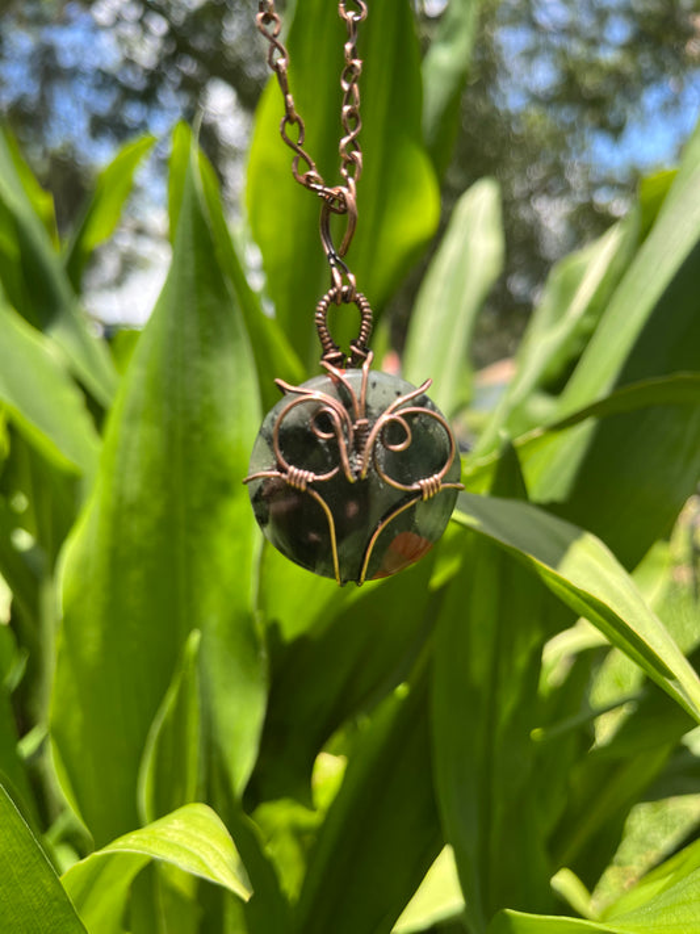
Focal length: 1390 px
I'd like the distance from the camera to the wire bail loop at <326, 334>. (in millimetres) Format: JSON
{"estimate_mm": 208}
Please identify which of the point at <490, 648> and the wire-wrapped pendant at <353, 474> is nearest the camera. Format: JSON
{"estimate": "wire-wrapped pendant at <353, 474>"}
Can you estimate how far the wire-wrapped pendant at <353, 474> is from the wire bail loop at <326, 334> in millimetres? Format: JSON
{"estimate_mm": 27}
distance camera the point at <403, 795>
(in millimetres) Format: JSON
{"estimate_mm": 266}
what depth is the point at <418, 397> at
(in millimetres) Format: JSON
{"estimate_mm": 200}
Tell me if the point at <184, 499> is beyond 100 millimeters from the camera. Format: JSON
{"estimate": true}
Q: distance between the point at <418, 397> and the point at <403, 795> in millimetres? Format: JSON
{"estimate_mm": 98}
